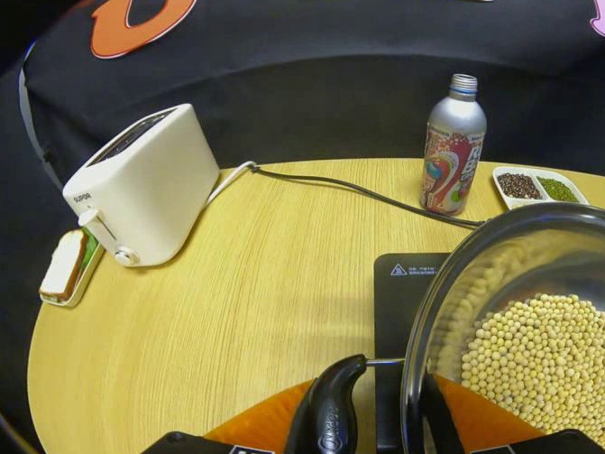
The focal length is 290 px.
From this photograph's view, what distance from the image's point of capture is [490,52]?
0.325m

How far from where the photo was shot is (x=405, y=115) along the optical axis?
44.5cm

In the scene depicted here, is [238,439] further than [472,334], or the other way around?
[472,334]

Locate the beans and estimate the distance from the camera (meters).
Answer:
[553,369], 0.105 meters

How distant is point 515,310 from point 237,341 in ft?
0.772

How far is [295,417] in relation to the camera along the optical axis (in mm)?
88

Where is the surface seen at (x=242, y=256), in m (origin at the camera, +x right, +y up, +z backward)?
(-0.071, -0.037, -0.328)

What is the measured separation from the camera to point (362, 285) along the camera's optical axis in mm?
262

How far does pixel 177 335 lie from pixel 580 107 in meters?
0.792

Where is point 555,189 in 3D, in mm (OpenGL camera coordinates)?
(330, 73, -275)

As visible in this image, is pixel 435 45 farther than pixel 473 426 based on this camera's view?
Yes

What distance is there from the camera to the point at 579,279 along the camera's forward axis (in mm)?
131

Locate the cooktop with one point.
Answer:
(397, 292)

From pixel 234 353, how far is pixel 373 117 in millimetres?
446

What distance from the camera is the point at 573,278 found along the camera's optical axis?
0.437 feet

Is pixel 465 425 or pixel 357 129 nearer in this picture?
pixel 465 425

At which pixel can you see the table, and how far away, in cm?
[238, 292], 29.0 cm

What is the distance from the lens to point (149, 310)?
29.7 cm

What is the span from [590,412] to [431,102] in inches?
20.24

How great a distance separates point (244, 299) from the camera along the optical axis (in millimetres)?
283
